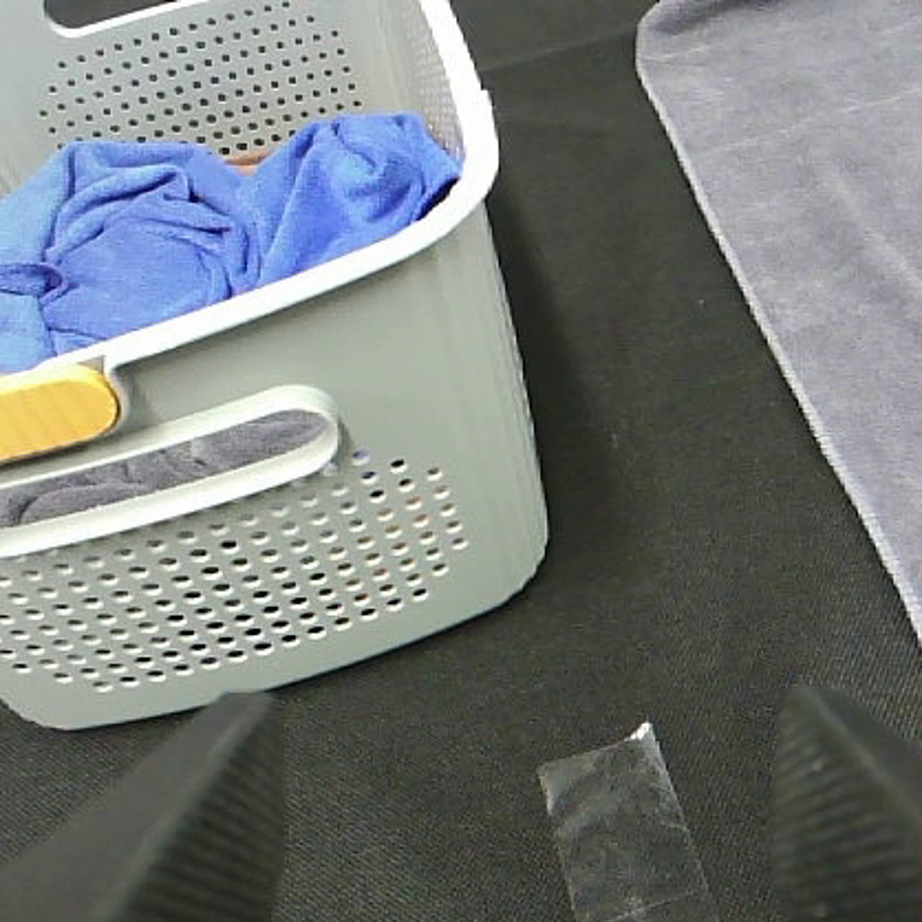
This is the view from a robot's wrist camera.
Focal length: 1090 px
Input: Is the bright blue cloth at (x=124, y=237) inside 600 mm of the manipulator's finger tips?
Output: Yes.
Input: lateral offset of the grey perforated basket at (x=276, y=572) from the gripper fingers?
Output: Left by 81 mm.
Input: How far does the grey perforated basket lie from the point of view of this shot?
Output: 369 mm.
